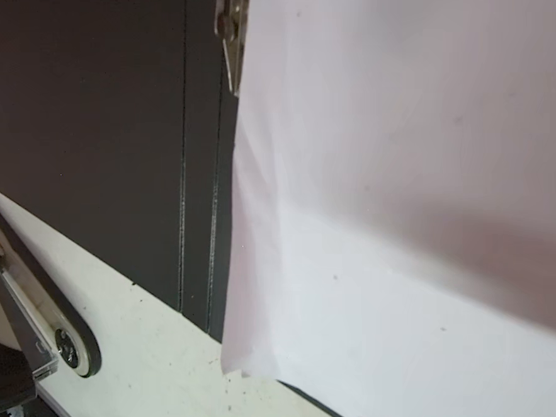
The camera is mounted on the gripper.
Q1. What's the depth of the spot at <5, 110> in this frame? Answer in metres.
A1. 0.264 m

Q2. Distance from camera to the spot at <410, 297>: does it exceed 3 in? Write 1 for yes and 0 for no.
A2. 1

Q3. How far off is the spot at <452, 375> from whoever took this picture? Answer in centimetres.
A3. 13.1 cm

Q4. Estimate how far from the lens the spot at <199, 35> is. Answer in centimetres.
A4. 15.3 cm

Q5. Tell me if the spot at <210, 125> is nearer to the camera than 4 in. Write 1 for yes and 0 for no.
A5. 0

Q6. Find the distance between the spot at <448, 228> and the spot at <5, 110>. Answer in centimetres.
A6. 26.9 cm

